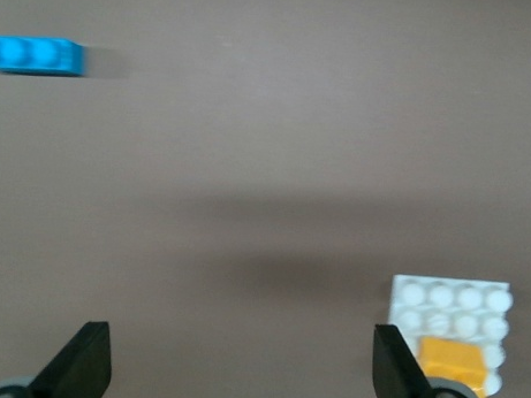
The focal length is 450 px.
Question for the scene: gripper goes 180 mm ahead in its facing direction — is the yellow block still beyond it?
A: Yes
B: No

A

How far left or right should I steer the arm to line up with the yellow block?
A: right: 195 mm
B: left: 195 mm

A

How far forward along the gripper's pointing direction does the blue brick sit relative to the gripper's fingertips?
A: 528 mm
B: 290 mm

B

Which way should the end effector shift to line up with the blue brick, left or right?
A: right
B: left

B

